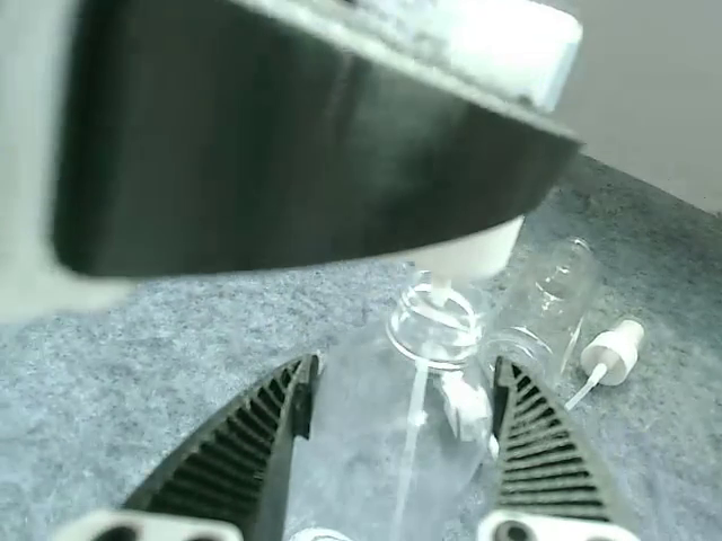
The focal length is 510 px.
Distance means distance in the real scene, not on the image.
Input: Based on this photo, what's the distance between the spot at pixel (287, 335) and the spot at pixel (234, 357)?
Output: About 27 mm.
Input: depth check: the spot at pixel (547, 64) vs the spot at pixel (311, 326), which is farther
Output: The spot at pixel (311, 326) is more distant.
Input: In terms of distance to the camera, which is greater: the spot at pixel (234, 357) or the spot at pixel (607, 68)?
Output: My answer is the spot at pixel (607, 68).
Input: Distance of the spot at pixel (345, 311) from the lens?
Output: The camera is 265 mm from the spot at pixel (345, 311).
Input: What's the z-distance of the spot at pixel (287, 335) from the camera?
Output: Roughly 247 mm from the viewpoint.
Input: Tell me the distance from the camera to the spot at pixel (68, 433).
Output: Looks like 195 mm.
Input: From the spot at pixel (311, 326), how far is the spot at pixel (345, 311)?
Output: I'd say 21 mm.
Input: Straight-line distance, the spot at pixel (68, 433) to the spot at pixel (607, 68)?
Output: Best guess: 429 mm.
